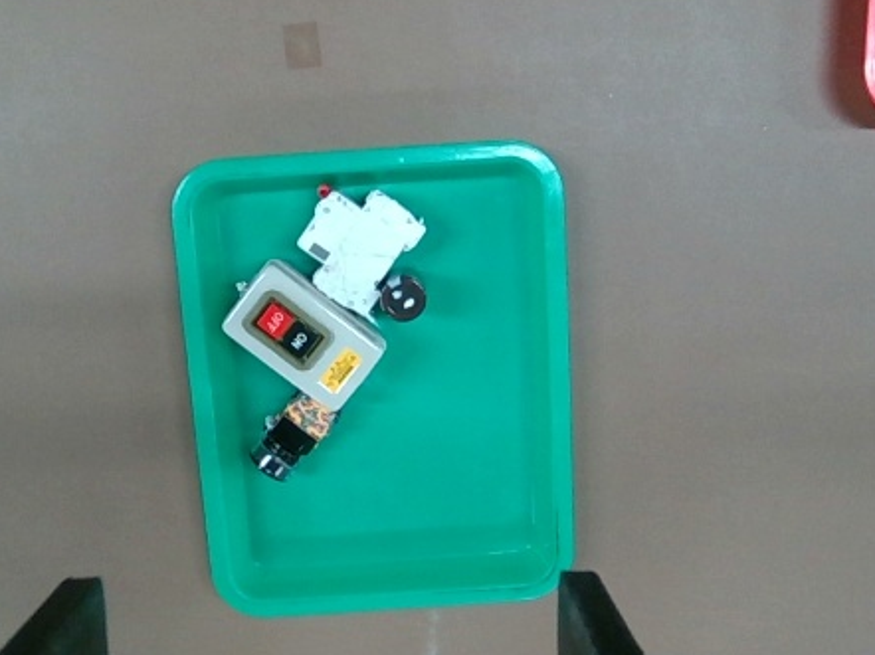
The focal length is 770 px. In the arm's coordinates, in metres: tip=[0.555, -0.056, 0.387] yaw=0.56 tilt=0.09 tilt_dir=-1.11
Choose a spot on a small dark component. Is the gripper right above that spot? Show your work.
Small dark component: at (402, 301)
Spot straight below the gripper: (374, 298)
Offset right in the image ~ 0.019 m
Offset up in the image ~ 0.001 m
Image right, in the arm's axes = (cos(yaw), sin(yaw)) = (cos(0.56), sin(0.56)) = (0.847, 0.531)
Image up, in the arm's axes = (-sin(yaw), cos(yaw)) = (-0.531, 0.847)
Move = offset right * image right + offset up * image up = 0.019 * (0.847, 0.531) + 0.001 * (-0.531, 0.847) = (0.016, 0.011) m
Target = tip + move = (0.555, -0.056) + (0.016, 0.011) = (0.571, -0.045) m
Distance to move = sqrt(0.016**2 + 0.011**2) = 0.019 m
Lined up (within 0.02 m)? 0.019 < 0.02, so yes
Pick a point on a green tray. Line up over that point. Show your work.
Green tray: at (432, 499)
Spot straight below the gripper: (374, 298)
Offset right in the image ~ 0.040 m
Offset up in the image ~ -0.160 m
Image right, in the arm's axes = (cos(yaw), sin(yaw)) = (cos(0.56), sin(0.56)) = (0.847, 0.531)
Image up, in the arm's axes = (-sin(yaw), cos(yaw)) = (-0.531, 0.847)
Move = offset right * image right + offset up * image up = 0.040 * (0.847, 0.531) + (-0.160) * (-0.531, 0.847) = (0.119, -0.114) m
Target = tip + move = (0.555, -0.056) + (0.119, -0.114) = (0.674, -0.170) m
Distance to move = sqrt(0.119**2 + (-0.114)**2) = 0.165 m
Lined up to begin with (within 0.02 m)? 0.165 >= 0.02, so no
